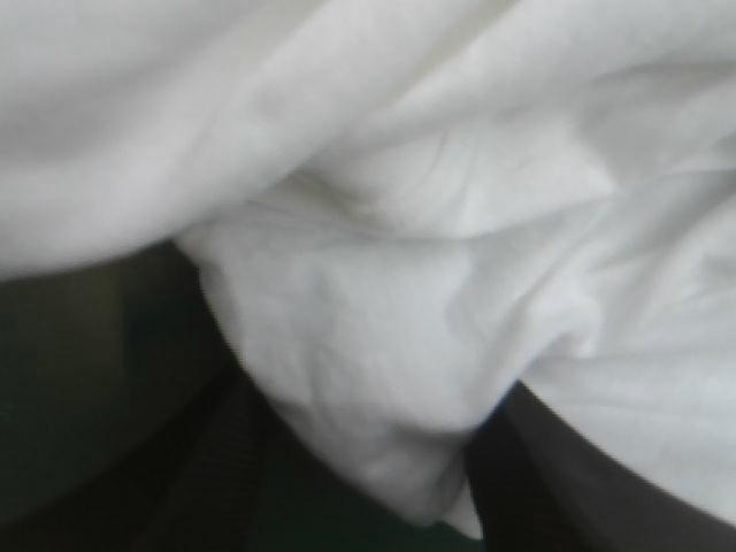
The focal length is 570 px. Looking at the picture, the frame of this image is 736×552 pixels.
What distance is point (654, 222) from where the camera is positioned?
0.117m

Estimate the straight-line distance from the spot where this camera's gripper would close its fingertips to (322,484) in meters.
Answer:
0.023

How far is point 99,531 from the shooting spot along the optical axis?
61mm

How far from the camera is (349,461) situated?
0.353ft

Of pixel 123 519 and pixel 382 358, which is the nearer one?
pixel 123 519

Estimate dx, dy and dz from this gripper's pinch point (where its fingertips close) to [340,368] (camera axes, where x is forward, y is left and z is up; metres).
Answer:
(-0.017, 0.006, 0.010)

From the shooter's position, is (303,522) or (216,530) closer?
(216,530)

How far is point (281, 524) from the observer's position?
0.413 feet

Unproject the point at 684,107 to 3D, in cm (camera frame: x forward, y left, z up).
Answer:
(10.8, -6.0, 2.6)

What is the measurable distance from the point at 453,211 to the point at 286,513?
77mm

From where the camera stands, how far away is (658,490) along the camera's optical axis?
0.236 feet

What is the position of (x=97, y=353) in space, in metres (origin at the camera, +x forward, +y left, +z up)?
(0.115, 0.054, -0.021)

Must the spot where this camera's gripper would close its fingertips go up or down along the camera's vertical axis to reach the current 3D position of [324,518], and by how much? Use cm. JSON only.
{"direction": "down", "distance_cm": 2.8}

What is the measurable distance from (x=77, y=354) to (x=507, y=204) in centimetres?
9.0

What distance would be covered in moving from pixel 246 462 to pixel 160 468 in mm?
29

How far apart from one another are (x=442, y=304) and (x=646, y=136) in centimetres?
5.0

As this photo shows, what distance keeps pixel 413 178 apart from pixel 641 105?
4.7 cm

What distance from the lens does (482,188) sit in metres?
0.103

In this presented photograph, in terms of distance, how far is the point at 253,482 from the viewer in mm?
109

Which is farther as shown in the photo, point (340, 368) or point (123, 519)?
point (340, 368)

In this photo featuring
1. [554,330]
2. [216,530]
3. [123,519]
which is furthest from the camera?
[554,330]

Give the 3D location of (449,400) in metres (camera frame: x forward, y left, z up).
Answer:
(0.105, -0.016, -0.028)

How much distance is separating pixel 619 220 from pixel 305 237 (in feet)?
0.207

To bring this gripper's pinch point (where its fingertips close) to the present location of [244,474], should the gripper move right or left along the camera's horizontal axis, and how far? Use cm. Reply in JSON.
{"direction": "left", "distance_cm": 2.3}

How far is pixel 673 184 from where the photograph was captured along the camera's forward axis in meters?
0.115

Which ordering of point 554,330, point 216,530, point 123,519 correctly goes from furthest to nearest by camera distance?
point 554,330
point 216,530
point 123,519

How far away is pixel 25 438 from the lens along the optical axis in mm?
119
